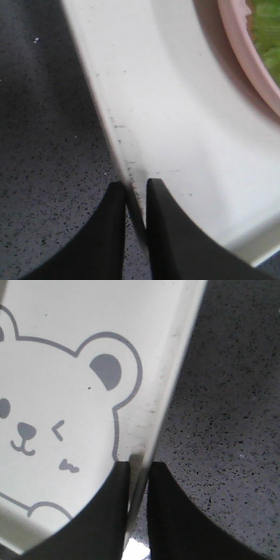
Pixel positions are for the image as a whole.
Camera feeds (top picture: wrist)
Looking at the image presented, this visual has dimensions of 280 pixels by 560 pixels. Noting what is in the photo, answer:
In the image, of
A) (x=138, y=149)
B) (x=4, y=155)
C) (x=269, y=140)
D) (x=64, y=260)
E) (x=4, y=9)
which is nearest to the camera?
(x=64, y=260)

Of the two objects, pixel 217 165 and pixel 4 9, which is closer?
pixel 217 165

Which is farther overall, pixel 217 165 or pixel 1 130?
pixel 1 130

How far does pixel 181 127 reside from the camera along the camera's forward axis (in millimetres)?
147

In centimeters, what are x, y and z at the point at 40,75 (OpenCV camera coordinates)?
(-9.3, -6.0, 26.4)

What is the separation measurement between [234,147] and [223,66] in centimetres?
4.6

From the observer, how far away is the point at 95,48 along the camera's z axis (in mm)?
136

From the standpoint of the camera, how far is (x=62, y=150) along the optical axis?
0.251m

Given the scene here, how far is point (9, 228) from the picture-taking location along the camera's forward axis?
22.3cm

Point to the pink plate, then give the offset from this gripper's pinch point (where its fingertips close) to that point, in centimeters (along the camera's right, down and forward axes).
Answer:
[257,75], offset (6.4, -5.8, 2.9)

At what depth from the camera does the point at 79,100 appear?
0.269 metres

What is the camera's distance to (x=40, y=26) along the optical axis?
27.7 centimetres

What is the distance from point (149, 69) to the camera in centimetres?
14.2

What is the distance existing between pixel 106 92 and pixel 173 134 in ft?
0.129

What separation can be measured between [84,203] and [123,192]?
0.152 meters

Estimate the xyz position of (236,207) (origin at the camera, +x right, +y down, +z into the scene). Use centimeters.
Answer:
(5.0, 3.5, 15.3)

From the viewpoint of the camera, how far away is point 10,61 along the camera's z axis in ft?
0.849

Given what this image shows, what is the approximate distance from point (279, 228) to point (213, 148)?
57 mm
